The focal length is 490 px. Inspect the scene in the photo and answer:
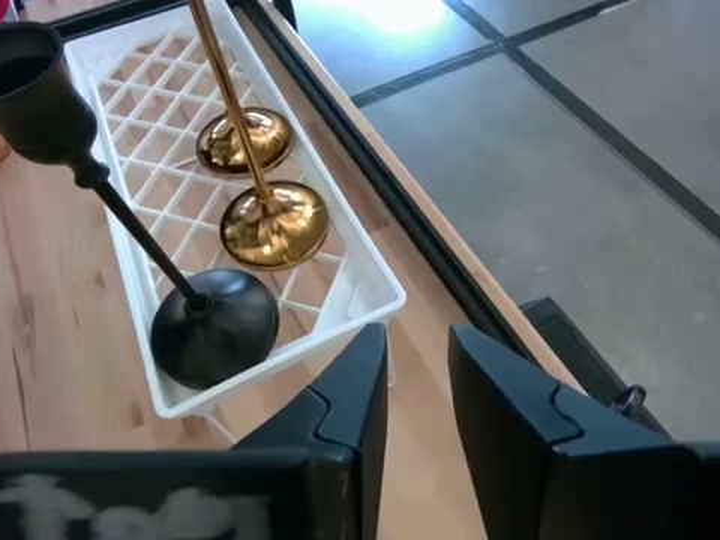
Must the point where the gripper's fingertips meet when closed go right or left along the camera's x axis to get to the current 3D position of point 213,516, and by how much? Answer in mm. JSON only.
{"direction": "left", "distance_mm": 26}

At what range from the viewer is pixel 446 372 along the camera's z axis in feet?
1.31

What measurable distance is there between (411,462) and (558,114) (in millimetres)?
1677

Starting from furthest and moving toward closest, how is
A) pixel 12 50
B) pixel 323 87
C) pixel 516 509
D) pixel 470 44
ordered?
pixel 470 44 → pixel 323 87 → pixel 12 50 → pixel 516 509

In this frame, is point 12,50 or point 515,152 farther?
point 515,152

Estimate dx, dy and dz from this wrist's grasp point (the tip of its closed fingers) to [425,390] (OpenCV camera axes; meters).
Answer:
(0.037, 0.079, 0.284)

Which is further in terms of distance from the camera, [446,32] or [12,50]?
[446,32]

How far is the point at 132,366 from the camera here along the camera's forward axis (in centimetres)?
42.2

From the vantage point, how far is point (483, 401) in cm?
8.2

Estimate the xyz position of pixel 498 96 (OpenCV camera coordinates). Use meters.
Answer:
(0.517, -0.644, 1.793)

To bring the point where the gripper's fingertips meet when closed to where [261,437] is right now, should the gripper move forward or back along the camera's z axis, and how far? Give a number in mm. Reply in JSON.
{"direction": "back", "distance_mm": 47}

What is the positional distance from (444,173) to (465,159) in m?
0.10

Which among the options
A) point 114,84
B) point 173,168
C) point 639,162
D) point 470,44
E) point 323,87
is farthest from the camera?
point 470,44

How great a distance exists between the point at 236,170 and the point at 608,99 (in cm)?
183.8

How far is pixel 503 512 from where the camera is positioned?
0.247 feet

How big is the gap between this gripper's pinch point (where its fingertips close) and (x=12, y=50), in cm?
13.6

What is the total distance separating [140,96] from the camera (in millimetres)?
399

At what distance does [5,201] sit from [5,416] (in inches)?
9.73

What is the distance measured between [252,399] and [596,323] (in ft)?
3.78

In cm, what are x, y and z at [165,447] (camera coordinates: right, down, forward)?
(-15.0, 13.8, 38.5)

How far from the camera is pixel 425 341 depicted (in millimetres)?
416

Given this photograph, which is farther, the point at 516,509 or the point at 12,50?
the point at 12,50

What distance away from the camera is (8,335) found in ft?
1.47

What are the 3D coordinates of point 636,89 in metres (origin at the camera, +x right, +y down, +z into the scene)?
(1.039, -0.678, 1.777)

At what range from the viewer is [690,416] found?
1.15 metres

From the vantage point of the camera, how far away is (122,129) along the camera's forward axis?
36.8 centimetres

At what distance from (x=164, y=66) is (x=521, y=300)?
1.14 metres
